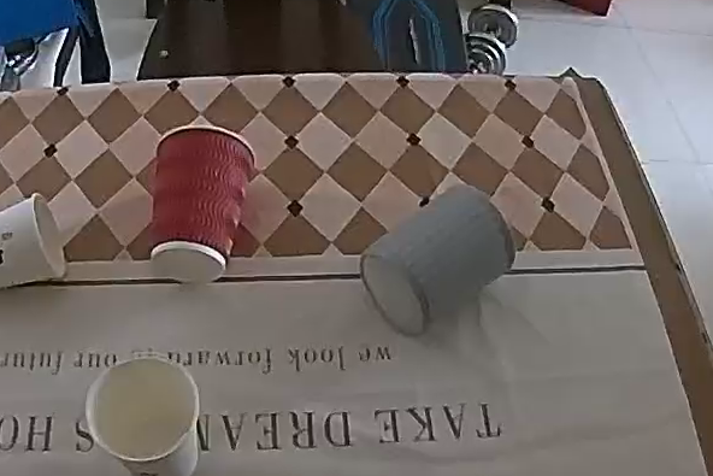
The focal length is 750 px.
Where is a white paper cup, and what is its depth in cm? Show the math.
Location: (143, 407)
Endpoints: (86, 422), (196, 422)
Size in the image = 196 - 86 = 110 px
Actual size: about 7.3 cm
Depth = focal length * actual size / size in the image = 750 * 7.3 / 110 = 49.8 cm
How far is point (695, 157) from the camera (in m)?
1.76
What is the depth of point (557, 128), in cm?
74.6
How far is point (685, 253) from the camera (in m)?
1.57
